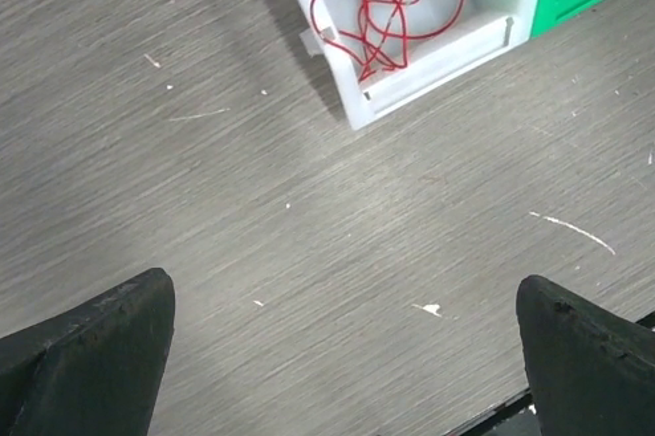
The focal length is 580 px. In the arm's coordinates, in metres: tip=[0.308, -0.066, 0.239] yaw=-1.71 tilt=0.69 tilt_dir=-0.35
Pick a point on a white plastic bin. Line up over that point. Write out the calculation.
White plastic bin: pixel (491, 28)
Where the gripper would land: (288, 169)
Error right in the image ≈ 0.112 m
Error up in the image ≈ 0.084 m
Image right, in the arm's axes = (cos(yaw), sin(yaw)) = (cos(-1.71), sin(-1.71)) = (-0.139, -0.990)
Image up, in the arm's axes = (-sin(yaw), cos(yaw)) = (0.990, -0.139)
Move = error right × image right + error up × image up = 0.112 × (-0.139, -0.990) + 0.084 × (0.990, -0.139) = (0.068, -0.123) m
New position = tip + move = (0.308, -0.066) + (0.068, -0.123) = (0.376, -0.189) m
Distance to move = √(0.068² + (-0.123)²) = 0.141 m
Already lined up (within 0.02 m)? 0.141 ≥ 0.02, so no
